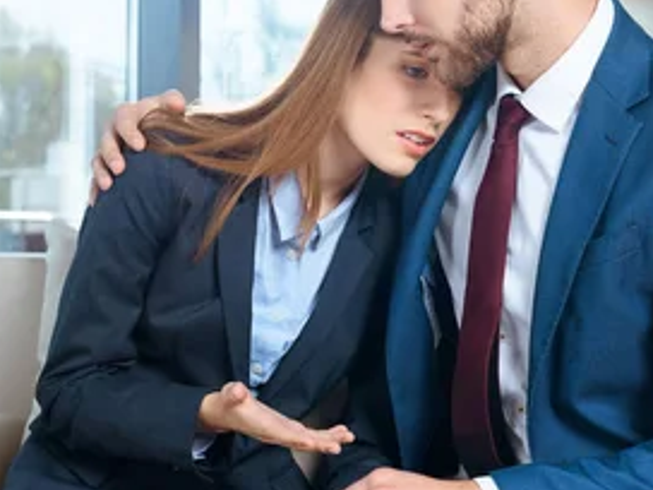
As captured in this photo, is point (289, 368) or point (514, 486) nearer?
point (514, 486)

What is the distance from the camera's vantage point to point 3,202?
461cm

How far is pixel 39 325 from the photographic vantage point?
2444mm

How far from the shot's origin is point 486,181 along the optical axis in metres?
1.84

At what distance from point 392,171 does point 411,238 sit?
99 millimetres

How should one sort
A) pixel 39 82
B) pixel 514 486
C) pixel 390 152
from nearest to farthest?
pixel 514 486, pixel 390 152, pixel 39 82

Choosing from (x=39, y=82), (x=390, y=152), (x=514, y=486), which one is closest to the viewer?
(x=514, y=486)

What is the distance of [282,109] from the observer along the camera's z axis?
195cm

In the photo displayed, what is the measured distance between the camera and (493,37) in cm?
182

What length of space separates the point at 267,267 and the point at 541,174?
1.21 feet

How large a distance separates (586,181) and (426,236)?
0.66 feet

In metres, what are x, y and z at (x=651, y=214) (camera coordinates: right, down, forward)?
(0.32, -0.03, 1.68)

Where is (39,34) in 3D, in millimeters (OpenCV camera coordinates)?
(-773, -568, 4711)

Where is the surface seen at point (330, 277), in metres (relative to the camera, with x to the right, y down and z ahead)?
(0.00, 0.04, 1.97)

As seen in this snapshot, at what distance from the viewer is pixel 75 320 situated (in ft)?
6.41

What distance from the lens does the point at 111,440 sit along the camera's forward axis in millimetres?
1886

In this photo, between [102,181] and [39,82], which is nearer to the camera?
[102,181]

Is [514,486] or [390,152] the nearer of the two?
[514,486]

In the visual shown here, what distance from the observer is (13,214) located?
182 inches

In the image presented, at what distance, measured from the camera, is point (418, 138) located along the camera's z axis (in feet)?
6.29

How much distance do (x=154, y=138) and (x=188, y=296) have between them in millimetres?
196

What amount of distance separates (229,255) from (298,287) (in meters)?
0.11

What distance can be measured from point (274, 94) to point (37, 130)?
279 centimetres
